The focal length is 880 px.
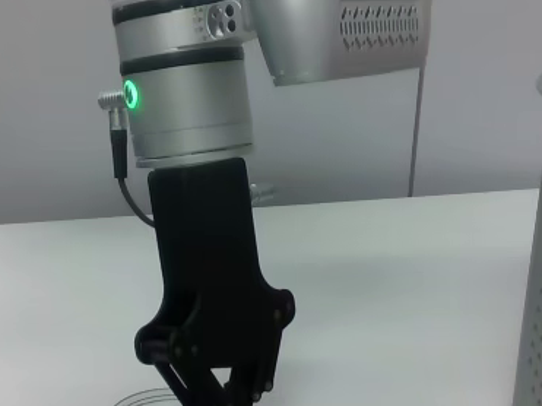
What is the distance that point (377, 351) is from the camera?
0.544 metres

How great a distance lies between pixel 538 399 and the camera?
42.4 centimetres

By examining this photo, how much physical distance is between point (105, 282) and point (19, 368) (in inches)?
4.23

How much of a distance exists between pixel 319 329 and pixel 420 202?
0.681 ft

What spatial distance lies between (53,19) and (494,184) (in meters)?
0.393

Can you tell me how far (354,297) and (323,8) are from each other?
0.941 ft

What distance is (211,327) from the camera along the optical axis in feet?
1.229

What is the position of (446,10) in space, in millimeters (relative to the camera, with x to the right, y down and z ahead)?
(136, -149, 708)

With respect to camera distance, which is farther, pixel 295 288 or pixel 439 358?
pixel 295 288

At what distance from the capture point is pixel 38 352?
1.788ft

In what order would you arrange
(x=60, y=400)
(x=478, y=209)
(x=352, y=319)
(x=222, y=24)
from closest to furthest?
1. (x=222, y=24)
2. (x=60, y=400)
3. (x=352, y=319)
4. (x=478, y=209)

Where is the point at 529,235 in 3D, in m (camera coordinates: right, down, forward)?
(0.195, 0.025, 0.678)

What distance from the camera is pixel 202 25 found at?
0.357 m

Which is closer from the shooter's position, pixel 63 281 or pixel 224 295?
pixel 224 295

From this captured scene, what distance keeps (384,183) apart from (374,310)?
0.205 meters

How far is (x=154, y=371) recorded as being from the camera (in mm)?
527

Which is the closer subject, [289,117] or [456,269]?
[456,269]

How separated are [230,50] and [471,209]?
15.89 inches

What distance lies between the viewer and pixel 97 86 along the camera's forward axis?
711mm

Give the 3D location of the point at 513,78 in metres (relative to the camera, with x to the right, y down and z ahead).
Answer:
(0.197, -0.101, 0.738)

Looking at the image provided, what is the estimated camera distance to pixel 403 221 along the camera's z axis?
2.308ft

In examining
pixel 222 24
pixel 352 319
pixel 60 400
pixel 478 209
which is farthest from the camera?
pixel 478 209

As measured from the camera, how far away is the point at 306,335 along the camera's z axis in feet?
1.836
